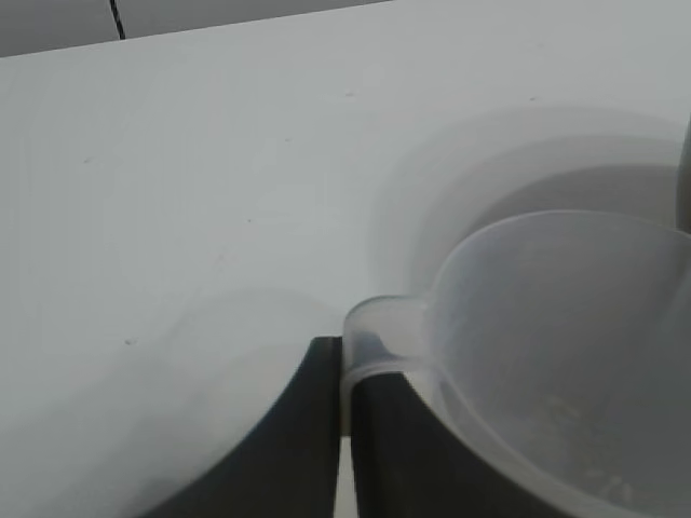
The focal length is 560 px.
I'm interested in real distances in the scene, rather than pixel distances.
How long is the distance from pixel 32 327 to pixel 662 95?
351 millimetres

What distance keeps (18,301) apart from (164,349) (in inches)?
2.64

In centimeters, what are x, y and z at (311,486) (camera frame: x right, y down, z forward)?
(-0.5, 2.9, 6.7)

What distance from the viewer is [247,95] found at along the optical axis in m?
0.332

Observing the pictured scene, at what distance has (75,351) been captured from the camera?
0.701 ft

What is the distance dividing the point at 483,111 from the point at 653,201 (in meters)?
0.104

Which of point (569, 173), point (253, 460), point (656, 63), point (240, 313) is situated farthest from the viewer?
point (656, 63)

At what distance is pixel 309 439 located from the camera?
3.12 inches

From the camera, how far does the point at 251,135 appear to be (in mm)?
306

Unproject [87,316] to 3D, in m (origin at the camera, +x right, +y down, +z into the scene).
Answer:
(-0.106, 0.029, 0.224)

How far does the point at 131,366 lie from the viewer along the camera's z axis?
21.0 cm

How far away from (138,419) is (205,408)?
2.3 centimetres

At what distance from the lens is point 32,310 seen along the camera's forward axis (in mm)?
226

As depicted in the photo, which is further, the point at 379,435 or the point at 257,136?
the point at 257,136

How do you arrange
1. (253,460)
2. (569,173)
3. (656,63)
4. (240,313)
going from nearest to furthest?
(253,460), (240,313), (569,173), (656,63)

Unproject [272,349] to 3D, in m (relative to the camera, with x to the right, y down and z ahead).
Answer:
(-0.031, 0.040, 0.215)

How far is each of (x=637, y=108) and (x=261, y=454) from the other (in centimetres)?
32.4

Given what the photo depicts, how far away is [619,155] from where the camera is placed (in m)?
0.296

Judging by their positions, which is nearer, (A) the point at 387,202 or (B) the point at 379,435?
(B) the point at 379,435

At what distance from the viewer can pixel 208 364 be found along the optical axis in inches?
8.30

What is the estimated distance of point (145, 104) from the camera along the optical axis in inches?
12.76

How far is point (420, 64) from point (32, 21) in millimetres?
271

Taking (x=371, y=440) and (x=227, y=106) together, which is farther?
(x=227, y=106)
